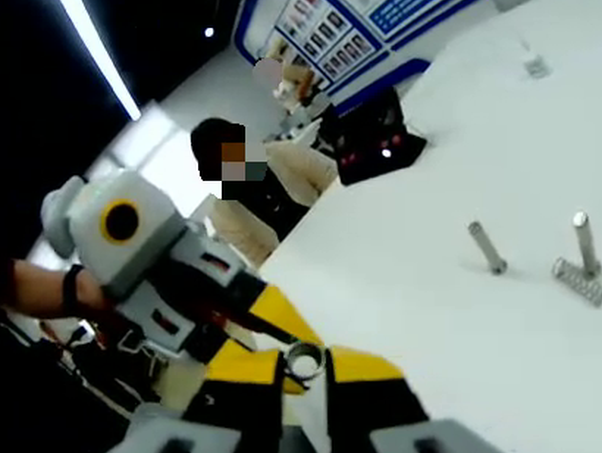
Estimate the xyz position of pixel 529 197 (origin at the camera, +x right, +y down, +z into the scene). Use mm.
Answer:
(230, -24, 249)

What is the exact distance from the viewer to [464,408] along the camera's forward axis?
17.0 centimetres

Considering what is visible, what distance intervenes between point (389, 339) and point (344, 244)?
0.237 metres

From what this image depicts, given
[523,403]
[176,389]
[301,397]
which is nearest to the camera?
[523,403]

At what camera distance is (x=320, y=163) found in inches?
39.19

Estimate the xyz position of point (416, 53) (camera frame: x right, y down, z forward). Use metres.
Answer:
(1.055, -1.560, 2.353)

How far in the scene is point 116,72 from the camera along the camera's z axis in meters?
2.354

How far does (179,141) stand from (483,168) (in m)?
4.503

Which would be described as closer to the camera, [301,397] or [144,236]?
[144,236]

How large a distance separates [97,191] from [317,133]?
2160 mm

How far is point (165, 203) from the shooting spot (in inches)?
7.29

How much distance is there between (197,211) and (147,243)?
431.9 cm

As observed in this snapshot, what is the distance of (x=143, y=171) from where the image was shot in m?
4.075

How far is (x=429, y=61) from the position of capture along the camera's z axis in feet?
7.640

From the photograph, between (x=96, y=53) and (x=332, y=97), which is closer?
(x=96, y=53)

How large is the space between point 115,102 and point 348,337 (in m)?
4.801

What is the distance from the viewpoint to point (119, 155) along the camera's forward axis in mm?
3960

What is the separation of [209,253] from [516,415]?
9.07 inches

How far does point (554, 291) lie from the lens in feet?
0.560

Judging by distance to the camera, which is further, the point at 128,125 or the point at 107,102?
the point at 128,125

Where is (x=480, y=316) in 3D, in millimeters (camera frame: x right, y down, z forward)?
(148, 77, 217)

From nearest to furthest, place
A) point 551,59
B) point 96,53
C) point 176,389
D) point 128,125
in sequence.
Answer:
1. point 551,59
2. point 96,53
3. point 176,389
4. point 128,125

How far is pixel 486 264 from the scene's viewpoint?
248 millimetres
